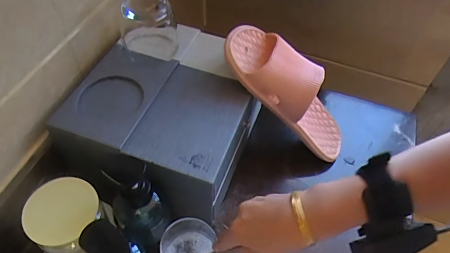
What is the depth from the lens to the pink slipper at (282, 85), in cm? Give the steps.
Edge pixels: (227, 36), (341, 145)
Physical span across the view ≈ 23.5 cm
Span in pixels = √((341 - 227)² + (145 - 36)²) = 158 px
Focal length ≈ 350 px
Distance = focal length × physical span / span in pixels = 350 × 23.5 / 158 = 52.1 cm
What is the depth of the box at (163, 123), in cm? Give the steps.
Edge pixels: (61, 104), (221, 201)
Physical span across the view ≈ 27.4 cm
Span in pixels = √((221 - 61)² + (201 - 104)²) = 187 px
Distance = focal length × physical span / span in pixels = 350 × 27.4 / 187 = 51.3 cm
